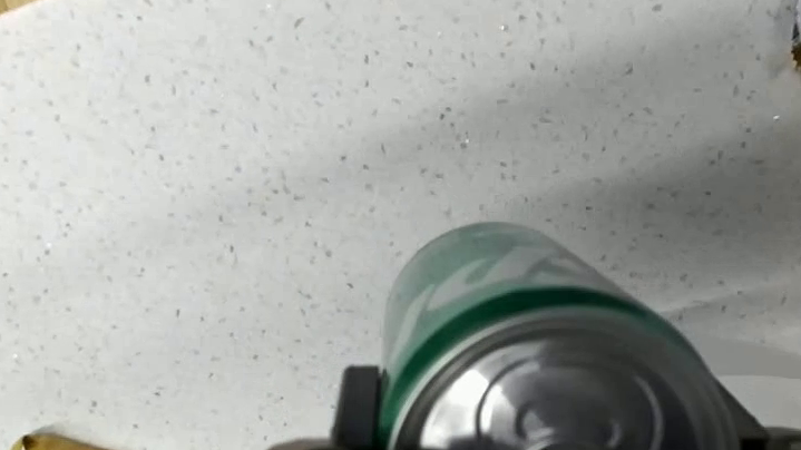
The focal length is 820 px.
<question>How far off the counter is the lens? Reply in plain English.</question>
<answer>It's 329 mm up.</answer>
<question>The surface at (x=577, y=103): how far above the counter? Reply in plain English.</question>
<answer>It's 0 mm up.</answer>
